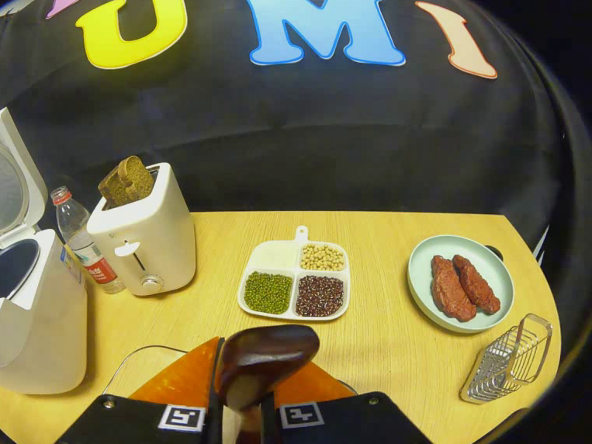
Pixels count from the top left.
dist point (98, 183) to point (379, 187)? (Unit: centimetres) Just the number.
76.1
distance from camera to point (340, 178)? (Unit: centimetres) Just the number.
59.1
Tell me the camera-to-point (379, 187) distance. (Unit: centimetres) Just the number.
60.2
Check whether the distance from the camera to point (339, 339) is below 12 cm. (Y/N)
N.
